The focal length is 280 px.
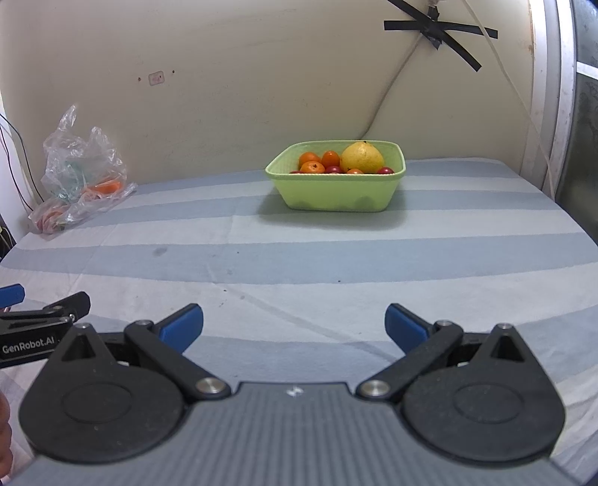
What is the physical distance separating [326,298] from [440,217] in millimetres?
191

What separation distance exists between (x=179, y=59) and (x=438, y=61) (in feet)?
1.574

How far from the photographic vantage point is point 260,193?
43.0 cm

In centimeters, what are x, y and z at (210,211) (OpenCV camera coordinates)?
(-12.0, -4.2, 40.1)

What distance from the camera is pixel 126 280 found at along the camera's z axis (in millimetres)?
289

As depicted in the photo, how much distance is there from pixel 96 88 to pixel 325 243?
0.589 metres

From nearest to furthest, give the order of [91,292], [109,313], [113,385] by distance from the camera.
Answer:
1. [113,385]
2. [109,313]
3. [91,292]

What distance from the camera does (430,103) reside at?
0.430 metres

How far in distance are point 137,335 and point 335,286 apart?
194mm

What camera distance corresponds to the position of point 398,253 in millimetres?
271

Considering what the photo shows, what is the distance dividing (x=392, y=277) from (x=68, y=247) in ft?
1.675

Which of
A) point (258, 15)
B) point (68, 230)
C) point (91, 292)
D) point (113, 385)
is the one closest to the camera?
point (113, 385)

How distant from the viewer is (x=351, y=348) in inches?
7.63

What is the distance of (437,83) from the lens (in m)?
0.405

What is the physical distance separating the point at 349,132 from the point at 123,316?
0.466m

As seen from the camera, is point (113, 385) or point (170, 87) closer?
point (113, 385)

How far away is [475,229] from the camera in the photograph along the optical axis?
28.2 centimetres

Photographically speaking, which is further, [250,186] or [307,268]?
[250,186]

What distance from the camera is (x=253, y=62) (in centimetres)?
41.8

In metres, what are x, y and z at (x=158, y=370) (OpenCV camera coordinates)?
(-0.036, 0.036, 0.064)

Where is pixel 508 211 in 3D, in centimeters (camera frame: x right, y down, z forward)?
(30.8, -3.9, 30.3)

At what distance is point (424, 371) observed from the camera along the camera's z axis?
0.201ft

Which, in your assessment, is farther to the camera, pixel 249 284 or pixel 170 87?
pixel 170 87
